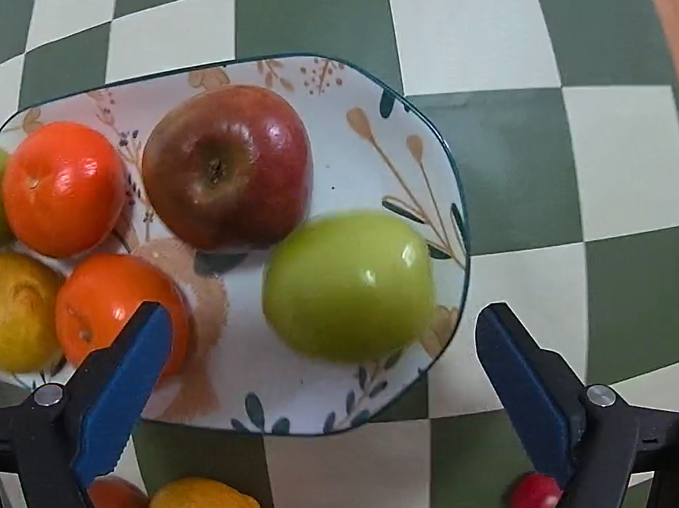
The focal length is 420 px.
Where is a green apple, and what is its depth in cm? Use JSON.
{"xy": [350, 290], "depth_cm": 12.4}
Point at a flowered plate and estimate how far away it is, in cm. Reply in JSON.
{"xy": [377, 151], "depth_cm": 17.1}
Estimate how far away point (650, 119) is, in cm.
16.7
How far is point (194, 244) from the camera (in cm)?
14.3
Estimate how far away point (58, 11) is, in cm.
22.4
